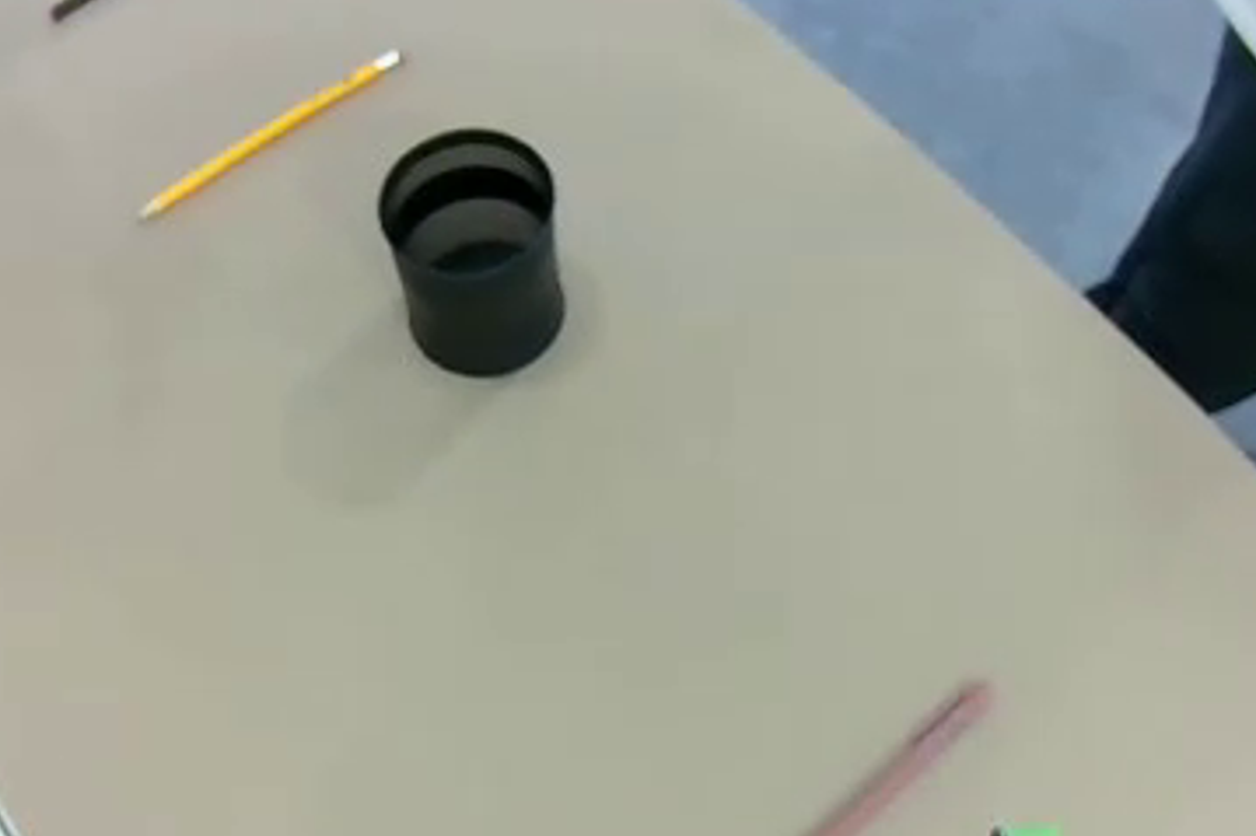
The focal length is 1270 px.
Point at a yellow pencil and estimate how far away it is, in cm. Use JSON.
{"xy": [208, 173], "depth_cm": 69.0}
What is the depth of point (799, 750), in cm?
57.2
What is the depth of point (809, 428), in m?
0.630
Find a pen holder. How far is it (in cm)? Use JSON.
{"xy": [470, 190], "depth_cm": 60.6}
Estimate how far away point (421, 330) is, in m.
0.626
